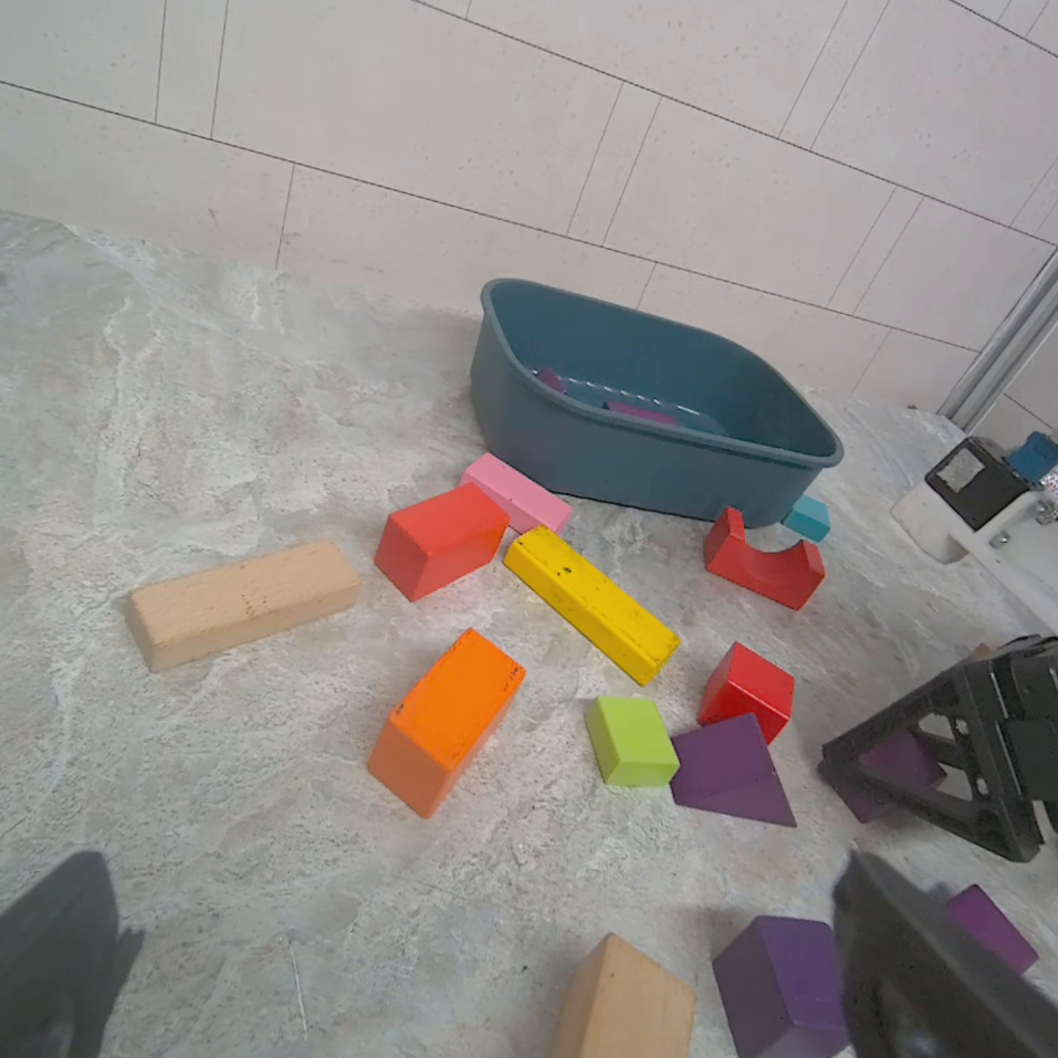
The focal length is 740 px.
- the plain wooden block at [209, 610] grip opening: 3.2 cm.
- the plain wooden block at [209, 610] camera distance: 29.4 cm.
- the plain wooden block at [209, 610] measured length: 9.1 cm.
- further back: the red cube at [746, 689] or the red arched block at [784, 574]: The red arched block.
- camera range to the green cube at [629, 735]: 31.9 cm.
